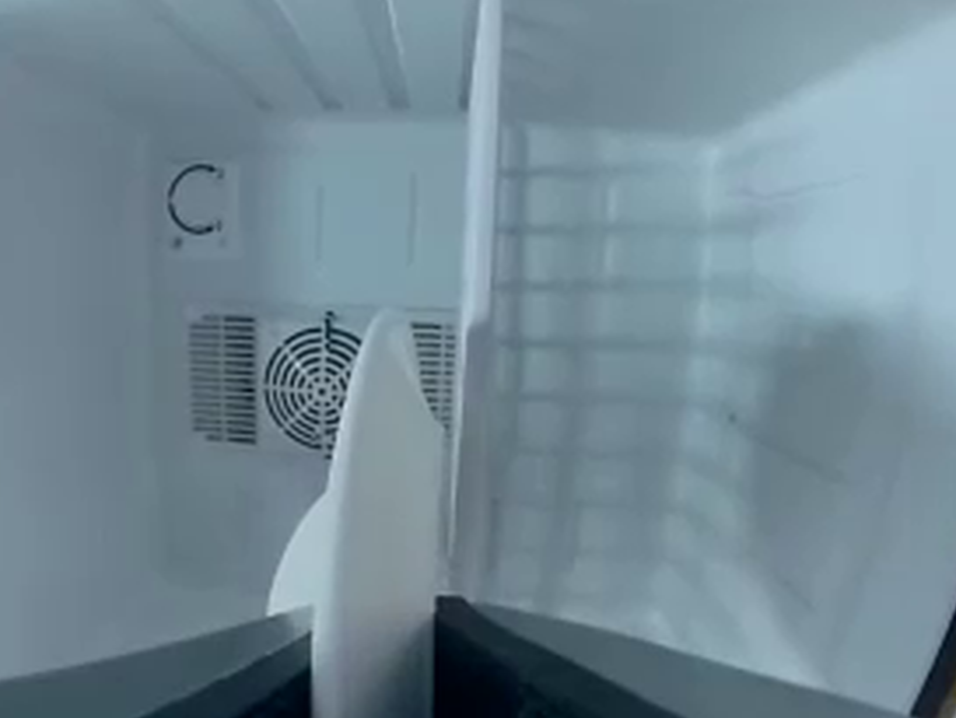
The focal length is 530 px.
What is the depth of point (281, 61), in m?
0.225
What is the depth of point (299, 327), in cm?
33.4
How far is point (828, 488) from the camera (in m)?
0.196
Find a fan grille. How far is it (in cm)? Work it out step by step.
Position in the image: (299, 376)
Edge pixels: (289, 441), (322, 315)
Size in pixels = √((322 - 289)² + (441 - 315)²) = 130 px
Real size ≈ 8.6 cm
Depth = focal length × real size / size in pixels = 530 × 8.6 / 130 = 35.1 cm
